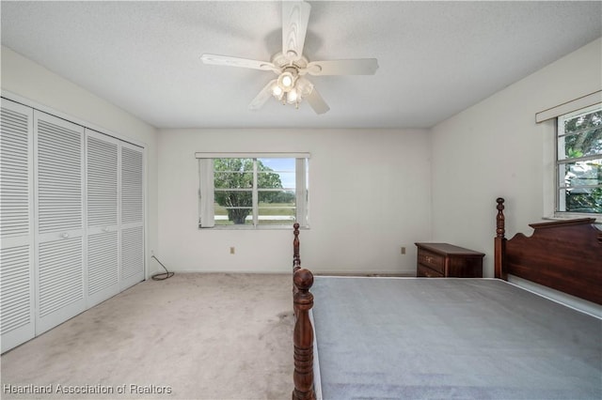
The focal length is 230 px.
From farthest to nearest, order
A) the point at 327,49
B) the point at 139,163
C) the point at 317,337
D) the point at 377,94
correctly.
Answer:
the point at 139,163 > the point at 377,94 > the point at 327,49 > the point at 317,337

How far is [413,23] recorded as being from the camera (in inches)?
57.2

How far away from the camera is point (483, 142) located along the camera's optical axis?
2.56 metres

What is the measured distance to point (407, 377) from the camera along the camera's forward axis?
89 cm

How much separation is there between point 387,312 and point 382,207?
2396mm

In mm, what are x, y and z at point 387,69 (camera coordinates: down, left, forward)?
(-1118, -738, 1976)

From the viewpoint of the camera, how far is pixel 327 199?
3.64 meters

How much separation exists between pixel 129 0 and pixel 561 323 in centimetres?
303

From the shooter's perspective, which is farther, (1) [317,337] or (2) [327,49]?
(2) [327,49]

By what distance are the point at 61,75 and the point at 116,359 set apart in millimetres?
2506

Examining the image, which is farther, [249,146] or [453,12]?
[249,146]

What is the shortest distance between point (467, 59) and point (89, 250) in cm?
399

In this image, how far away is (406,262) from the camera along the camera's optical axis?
3.61 meters

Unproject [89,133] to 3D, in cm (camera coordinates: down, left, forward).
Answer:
(-71, 228, 248)

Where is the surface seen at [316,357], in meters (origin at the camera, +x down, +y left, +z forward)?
(0.71, -0.07, 1.03)

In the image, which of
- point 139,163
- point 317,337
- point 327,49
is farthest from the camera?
point 139,163

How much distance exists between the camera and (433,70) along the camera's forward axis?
1.98m

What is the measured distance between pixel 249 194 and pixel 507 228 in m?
3.24

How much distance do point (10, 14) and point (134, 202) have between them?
7.05ft

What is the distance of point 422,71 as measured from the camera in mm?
1999

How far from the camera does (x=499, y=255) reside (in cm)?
206

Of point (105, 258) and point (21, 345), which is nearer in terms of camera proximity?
point (21, 345)

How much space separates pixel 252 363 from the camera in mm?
1639
